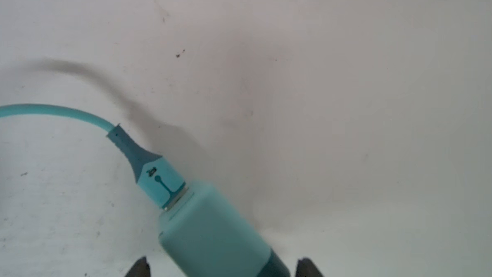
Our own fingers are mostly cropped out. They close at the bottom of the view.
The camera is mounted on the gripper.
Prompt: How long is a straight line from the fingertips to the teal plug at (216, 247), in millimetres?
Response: ~8 mm

